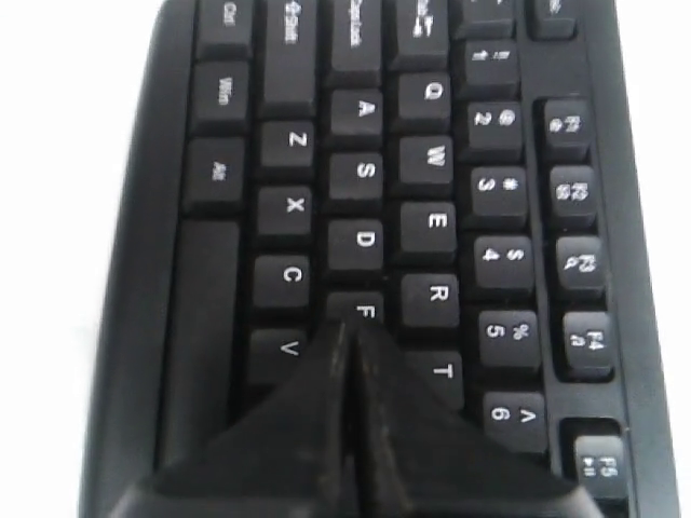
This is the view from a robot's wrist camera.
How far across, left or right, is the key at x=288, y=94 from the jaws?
1.7 cm to the left.
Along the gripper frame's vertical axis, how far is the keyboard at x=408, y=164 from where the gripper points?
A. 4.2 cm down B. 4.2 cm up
B
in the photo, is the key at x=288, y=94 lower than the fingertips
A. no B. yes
A
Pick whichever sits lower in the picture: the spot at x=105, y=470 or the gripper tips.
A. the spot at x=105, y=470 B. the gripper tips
A
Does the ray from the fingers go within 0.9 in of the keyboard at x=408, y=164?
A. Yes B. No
B
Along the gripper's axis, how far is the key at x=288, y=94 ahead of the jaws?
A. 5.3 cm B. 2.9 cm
A
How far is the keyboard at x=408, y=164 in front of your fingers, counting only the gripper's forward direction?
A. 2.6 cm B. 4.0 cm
B
